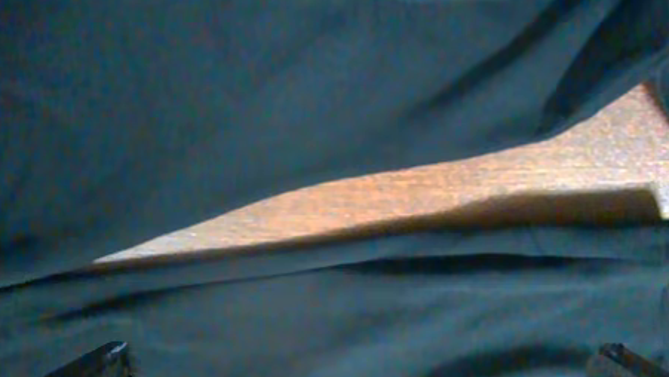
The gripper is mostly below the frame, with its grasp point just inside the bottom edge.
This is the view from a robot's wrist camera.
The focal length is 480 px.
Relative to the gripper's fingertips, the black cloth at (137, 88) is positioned 123mm to the left, 15mm up and 186mm forward.
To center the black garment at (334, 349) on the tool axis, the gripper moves 17mm to the left and 122mm down.
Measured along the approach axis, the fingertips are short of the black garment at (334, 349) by 139mm.
